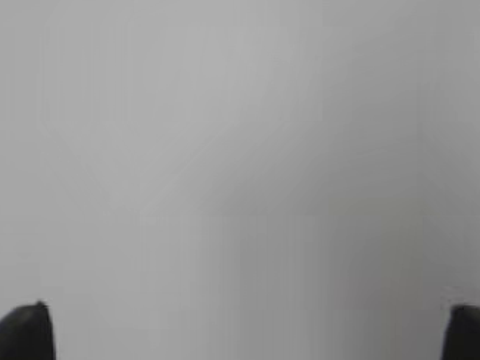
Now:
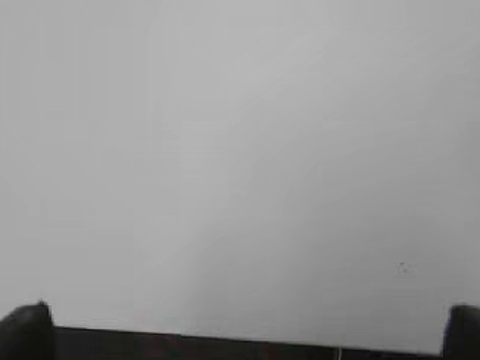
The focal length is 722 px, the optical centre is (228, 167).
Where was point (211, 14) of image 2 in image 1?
out of view
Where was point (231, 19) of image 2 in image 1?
out of view
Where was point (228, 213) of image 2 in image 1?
out of view
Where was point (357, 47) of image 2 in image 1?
out of view
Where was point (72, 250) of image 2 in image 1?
out of view
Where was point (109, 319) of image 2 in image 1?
out of view
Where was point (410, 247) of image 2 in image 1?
out of view
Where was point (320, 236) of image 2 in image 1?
out of view
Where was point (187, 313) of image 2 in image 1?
out of view
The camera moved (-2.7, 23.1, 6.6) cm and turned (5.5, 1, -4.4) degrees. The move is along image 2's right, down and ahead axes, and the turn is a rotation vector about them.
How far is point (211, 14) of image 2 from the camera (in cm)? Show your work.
Same point in image 1: out of view, so can't triangulate
Depth by eye: about 26.5 cm
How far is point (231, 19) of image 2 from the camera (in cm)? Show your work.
Same point in image 1: out of view, so can't triangulate
Depth by eye: about 26.5 cm
